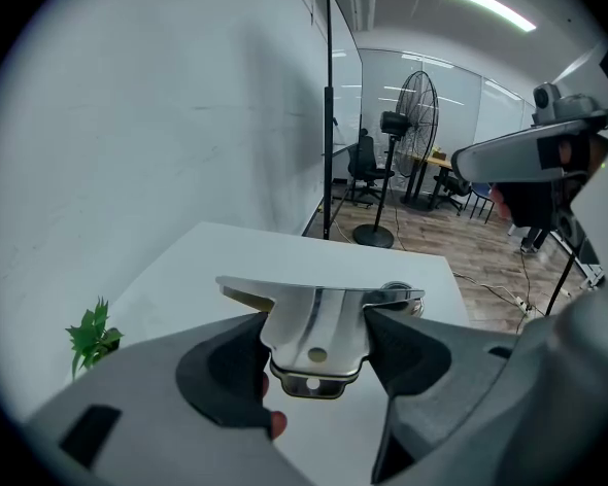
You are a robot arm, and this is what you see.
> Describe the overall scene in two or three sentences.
A wide-angle view looks over a white tabletop beside a pale wall, with a shiny metal item at the gripper in the foreground and a green plant at the left. Behind it is an office-like room with a wood-look floor, a large pedestal fan, desks and chairs. Part of another robot arm or gripper-like device shows on the right.
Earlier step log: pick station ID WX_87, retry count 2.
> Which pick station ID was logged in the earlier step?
WX_87
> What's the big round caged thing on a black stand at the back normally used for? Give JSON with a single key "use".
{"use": "moving air to cool or ventilate the room"}
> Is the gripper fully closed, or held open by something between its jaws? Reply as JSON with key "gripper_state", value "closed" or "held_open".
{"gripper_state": "held_open"}
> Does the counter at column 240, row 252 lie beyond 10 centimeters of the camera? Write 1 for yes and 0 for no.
1
